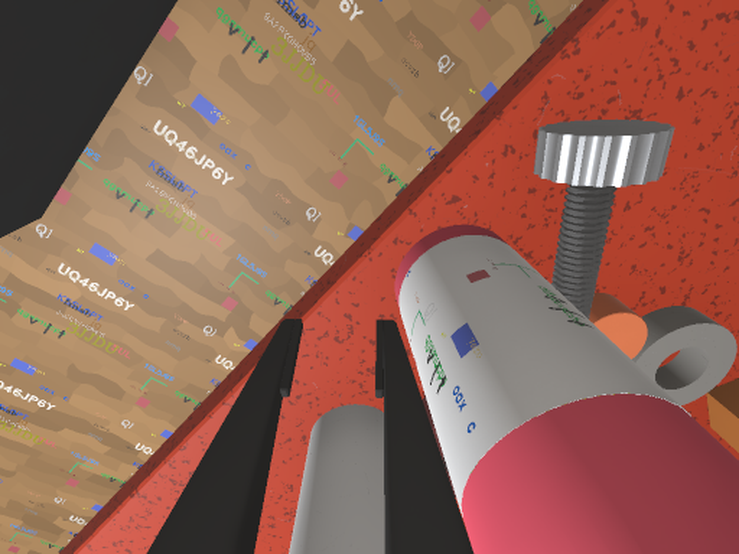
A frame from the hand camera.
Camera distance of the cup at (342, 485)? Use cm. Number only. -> 19.3
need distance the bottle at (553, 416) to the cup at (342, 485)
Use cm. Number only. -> 13.4
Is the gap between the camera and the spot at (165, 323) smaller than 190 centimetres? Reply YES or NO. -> YES
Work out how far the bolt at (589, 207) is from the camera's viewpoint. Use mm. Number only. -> 169
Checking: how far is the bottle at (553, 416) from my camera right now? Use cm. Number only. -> 9.3
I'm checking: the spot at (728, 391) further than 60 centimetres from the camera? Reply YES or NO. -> NO
